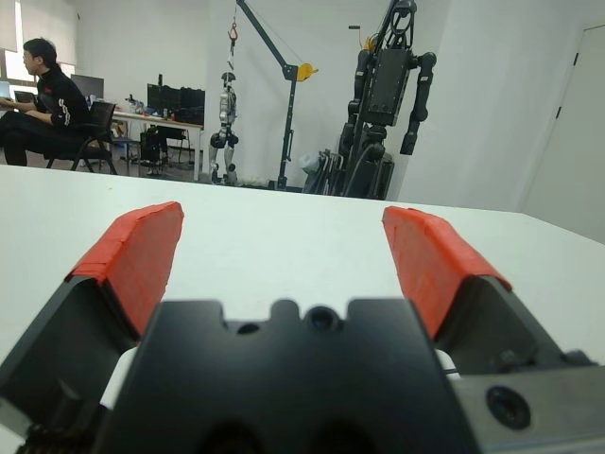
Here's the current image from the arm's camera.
The depth of the spot at pixel <267, 178> exceeds that of the spot at pixel <288, 258> by 2.69 metres.
The depth of the spot at pixel <304, 127> exceeds that of the spot at pixel <468, 217> by 2.12 metres.
The depth of the spot at pixel <314, 113> exceeds that of the spot at pixel <363, 290> by 2.44 metres.
The distance from the camera to the spot at pixel <22, 188> is 0.41 metres.
Going straight from the spot at pixel <304, 127> to the spot at pixel <468, 217> covers 2.37 metres.
The spot at pixel <267, 178> and the spot at pixel <363, 290> are 2.83 metres apart.
Straight-line distance, the spot at pixel <22, 188> to the spot at pixel <288, 258>: 0.41 metres.
